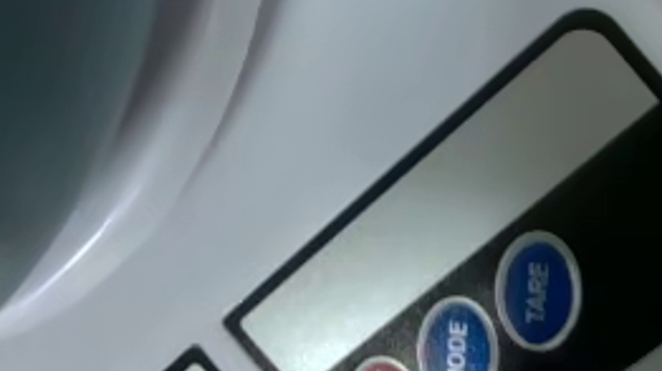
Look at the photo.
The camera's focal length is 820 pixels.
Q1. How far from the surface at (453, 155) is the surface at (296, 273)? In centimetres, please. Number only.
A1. 2.8

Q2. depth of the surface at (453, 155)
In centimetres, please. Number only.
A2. 10.5

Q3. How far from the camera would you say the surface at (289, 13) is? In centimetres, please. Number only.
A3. 11.2

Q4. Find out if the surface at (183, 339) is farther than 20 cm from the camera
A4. no

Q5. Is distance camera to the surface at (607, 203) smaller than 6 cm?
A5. no

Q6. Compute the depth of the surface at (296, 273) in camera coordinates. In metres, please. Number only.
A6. 0.117

